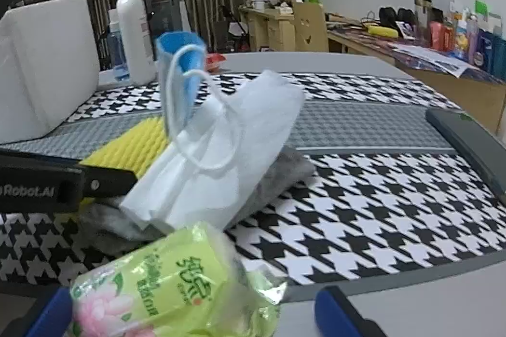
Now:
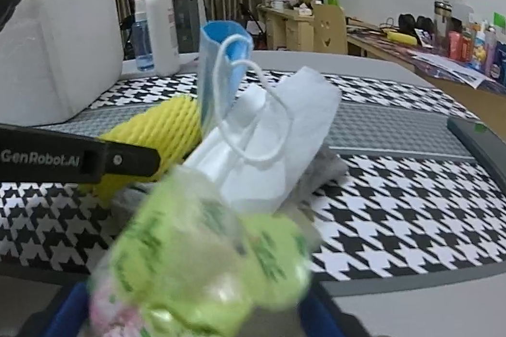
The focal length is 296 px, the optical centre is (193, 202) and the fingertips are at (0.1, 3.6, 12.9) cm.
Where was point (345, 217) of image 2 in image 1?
[311, 219]
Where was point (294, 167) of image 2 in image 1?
[252, 173]
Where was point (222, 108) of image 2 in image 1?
[178, 120]
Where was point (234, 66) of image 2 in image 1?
[188, 77]
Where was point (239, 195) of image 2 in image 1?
[193, 205]
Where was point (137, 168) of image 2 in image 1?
[114, 189]
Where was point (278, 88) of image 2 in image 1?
[238, 94]
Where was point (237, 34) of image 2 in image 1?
[191, 44]
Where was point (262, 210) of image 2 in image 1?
[216, 219]
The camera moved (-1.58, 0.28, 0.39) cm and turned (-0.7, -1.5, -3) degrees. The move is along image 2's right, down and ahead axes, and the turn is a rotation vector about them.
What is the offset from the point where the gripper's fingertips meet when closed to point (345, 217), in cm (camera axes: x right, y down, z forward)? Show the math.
Same point in image 1: (311, 219)
Lens distortion: too large to triangulate
Depth by eye ≈ 15.1 cm
Right of the camera ≈ 8.6 cm
Down from the camera ≈ 0.8 cm
From the fingertips = (right, down, depth) − fingertips = (8.6, 0.8, 15.1) − (0.1, 3.6, 12.9) = (8.5, -2.8, 2.2) cm
Between the fingers? no
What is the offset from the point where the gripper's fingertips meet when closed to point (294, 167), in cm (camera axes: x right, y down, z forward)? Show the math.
Same point in image 1: (252, 173)
Lens distortion: too large to triangulate
Depth by eye ≈ 13.0 cm
Right of the camera ≈ 4.6 cm
Down from the camera ≈ -1.6 cm
From the fingertips = (right, down, depth) − fingertips = (4.6, -1.6, 13.0) − (0.1, 3.6, 12.9) = (4.5, -5.2, 0.1) cm
Between the fingers? no
